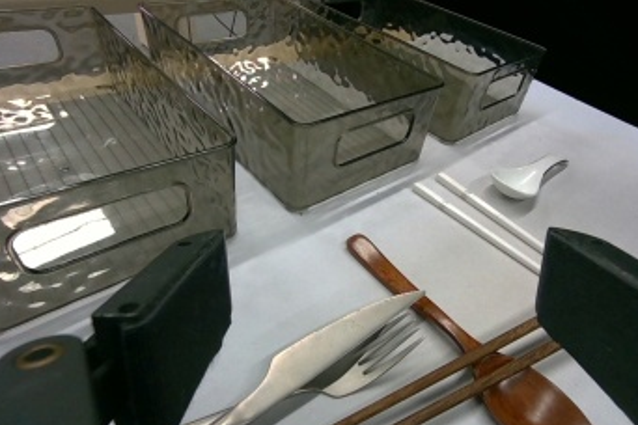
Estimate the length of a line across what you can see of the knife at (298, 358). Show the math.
Real size ≈ 1.9 cm
Edge pixels: (290, 347), (312, 377)
Size in the image = √((312 − 290)² + (377 − 347)²) = 37 px
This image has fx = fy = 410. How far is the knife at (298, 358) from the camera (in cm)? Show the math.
Distance = focal length × real size / size in the image = 410 × 1.9 / 37 = 21.1 cm
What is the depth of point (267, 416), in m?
0.198
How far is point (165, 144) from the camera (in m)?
0.340
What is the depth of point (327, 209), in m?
0.317
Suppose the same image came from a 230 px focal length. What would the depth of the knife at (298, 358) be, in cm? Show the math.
Distance = focal length × real size / size in the image = 230 × 1.9 / 37 = 11.8 cm
